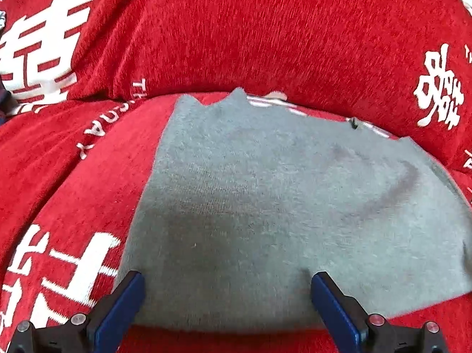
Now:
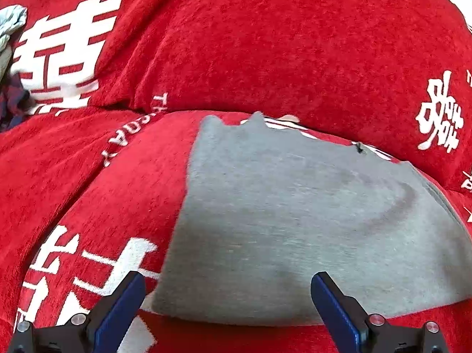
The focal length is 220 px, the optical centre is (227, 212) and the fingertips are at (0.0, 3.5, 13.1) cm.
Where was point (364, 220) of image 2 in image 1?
[362, 203]
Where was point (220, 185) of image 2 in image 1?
[188, 169]
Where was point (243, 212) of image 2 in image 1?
[214, 199]
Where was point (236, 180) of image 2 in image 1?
[208, 162]
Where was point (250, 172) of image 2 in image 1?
[226, 152]
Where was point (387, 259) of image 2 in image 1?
[388, 248]
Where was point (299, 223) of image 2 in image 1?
[282, 208]
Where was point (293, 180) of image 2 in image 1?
[277, 160]
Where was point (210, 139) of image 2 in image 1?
[182, 120]
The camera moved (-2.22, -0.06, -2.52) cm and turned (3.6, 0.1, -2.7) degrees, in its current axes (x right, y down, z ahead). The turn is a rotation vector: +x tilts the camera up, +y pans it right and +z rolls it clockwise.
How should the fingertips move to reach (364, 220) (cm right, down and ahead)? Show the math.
Match in image 1: (362, 203)
Lens distortion: too large to triangulate
Estimated depth ≈ 18.9 cm
Right of the camera ≈ 13.7 cm
Down from the camera ≈ 0.8 cm
From the fingertips = (right, down, depth) − fingertips = (13.7, 0.8, 18.9) − (0.0, 3.5, 13.1) = (13.7, -2.7, 5.8) cm
If I closed now, would that point be between the fingertips? no
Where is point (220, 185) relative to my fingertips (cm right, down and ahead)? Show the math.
Match in image 1: (188, 169)
Lens distortion: small
Without the rotation = (188, 169) rotated by (-3.6, -0.1, 2.7) degrees = (190, 181)
Parallax in x = 190 − 220 = -30 px
Pixels from centre = 190 − 227 = -37 px
Depth = (focal length × move right − pixels from centre × move ahead) / parallax = (220 × (-2.22) − (-37) × (-2.52)) / (-30) = (-488.4 − 93.24) / (-30) = -581.64 / (-30) = 19.4 cm
Right of the camera = (x − centre x) × depth / focal length = (220 − 227) × 19.4 / 220 = -0.6 cm
Down from the camera = (y − centre y) × depth / focal length = (185 − 212) × 19.4 / 220 = -2.4 cm
From the fingertips = (right, down, depth) − fingertips = (-0.6, -2.4, 19.4) − (0.0, 3.5, 13.1) = (-0.6, -5.9, 6.3) cm
If I closed now, would that point be between the fingertips? no
